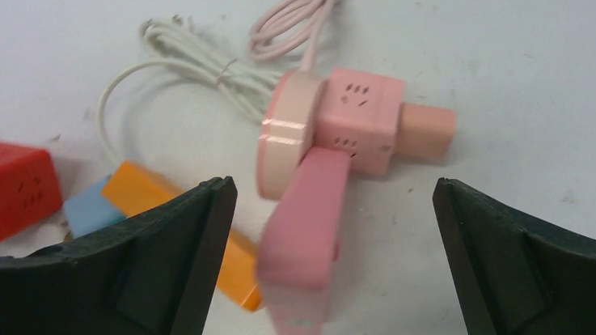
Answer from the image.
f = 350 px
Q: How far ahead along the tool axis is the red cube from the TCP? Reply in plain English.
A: Around 7.4 centimeters forward.
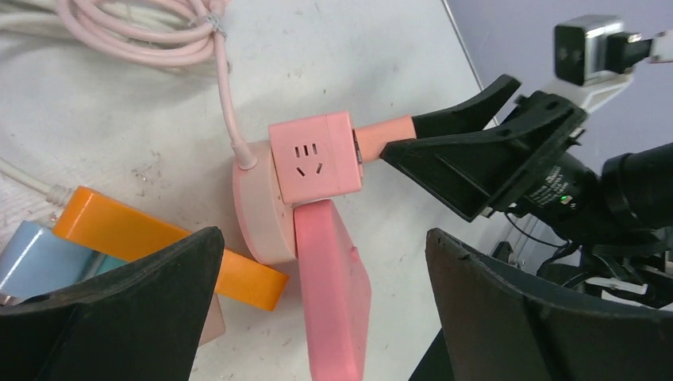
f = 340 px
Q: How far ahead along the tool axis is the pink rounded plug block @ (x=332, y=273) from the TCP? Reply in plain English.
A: Around 2.3 centimeters forward.
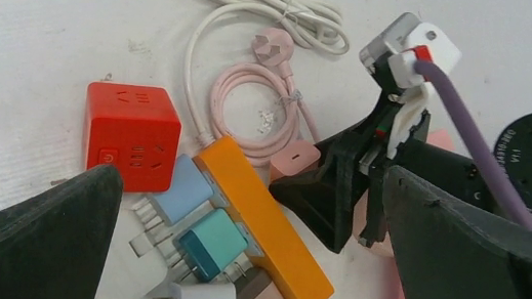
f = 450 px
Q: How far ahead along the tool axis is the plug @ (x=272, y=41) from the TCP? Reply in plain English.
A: Around 24.7 centimeters forward.
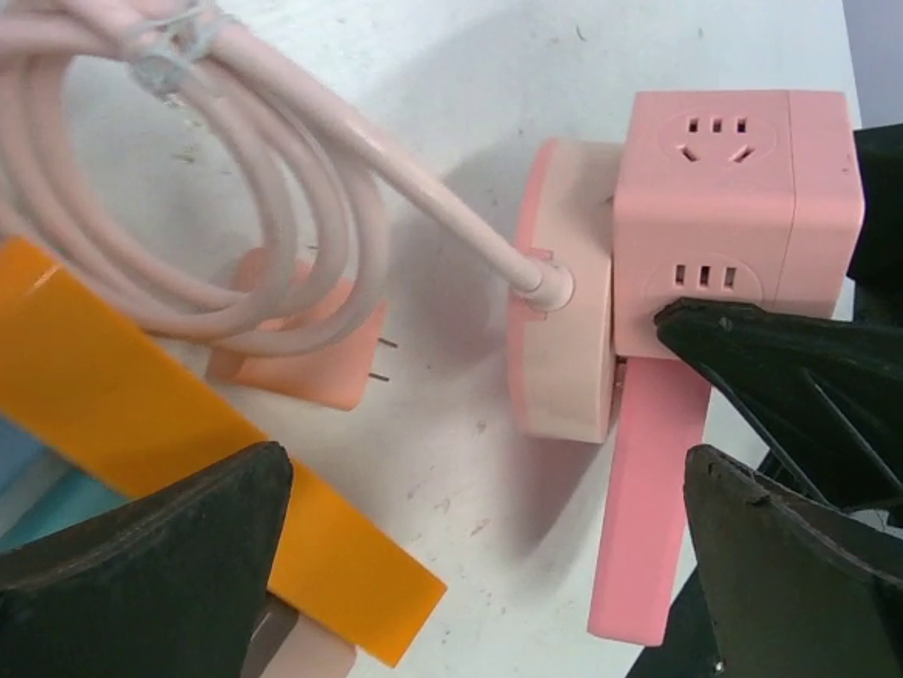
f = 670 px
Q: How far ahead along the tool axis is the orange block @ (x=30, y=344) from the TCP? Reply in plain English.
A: Around 1.1 centimeters forward.
